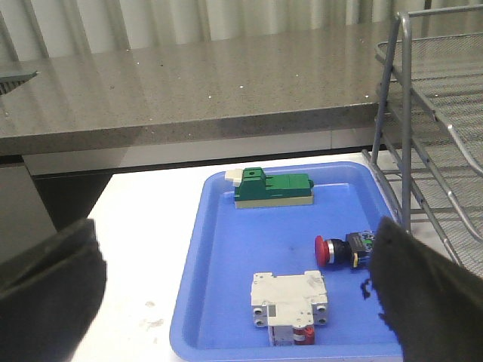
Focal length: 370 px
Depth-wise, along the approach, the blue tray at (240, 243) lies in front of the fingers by 0.334 m.
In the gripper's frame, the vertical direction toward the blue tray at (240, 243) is down.
